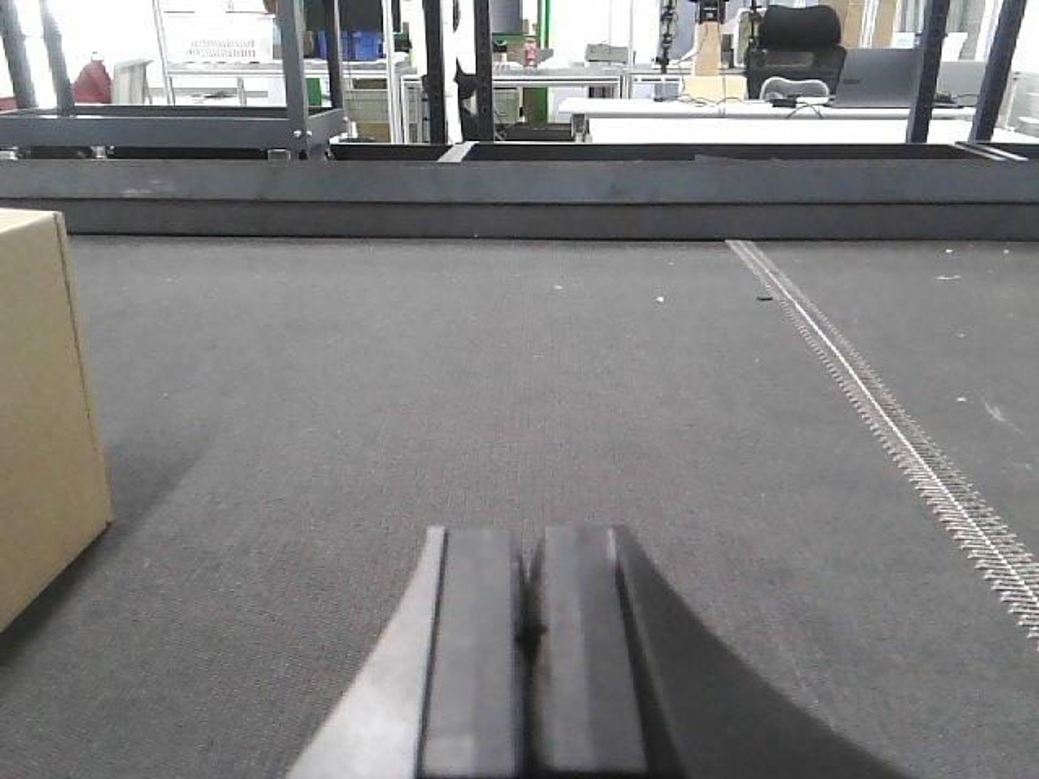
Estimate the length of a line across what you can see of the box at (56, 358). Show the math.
Real size ≈ 15.5 cm
Edges: (56, 215), (56, 575)
Apparent size = 575 − 215 = 360 px
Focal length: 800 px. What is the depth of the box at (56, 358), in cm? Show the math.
Depth = focal length × real size ÷ apparent size = 800 × 15.5 ÷ 360 = 34.4 cm
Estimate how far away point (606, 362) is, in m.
0.578
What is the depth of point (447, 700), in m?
0.079
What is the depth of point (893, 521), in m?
0.391
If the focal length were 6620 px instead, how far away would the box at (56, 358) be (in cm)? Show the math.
Depth = focal length × real size ÷ apparent size = 6620 × 15.5 ÷ 360 = 285.0 cm
